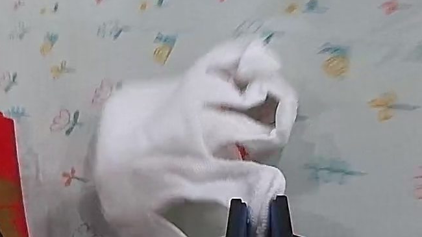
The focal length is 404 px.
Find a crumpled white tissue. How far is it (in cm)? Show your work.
Position in the image: (186, 143)
Opposite edges: (99, 206), (297, 106)
Size in the image = sqrt((297 - 99)^2 + (206 - 106)^2) = 222 px
Real size ≈ 9.0 cm
Distance = focal length * real size / size in the image = 404 * 9.0 / 222 = 16.4 cm
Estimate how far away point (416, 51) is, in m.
0.184
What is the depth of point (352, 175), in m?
0.161
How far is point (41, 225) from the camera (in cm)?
17.8
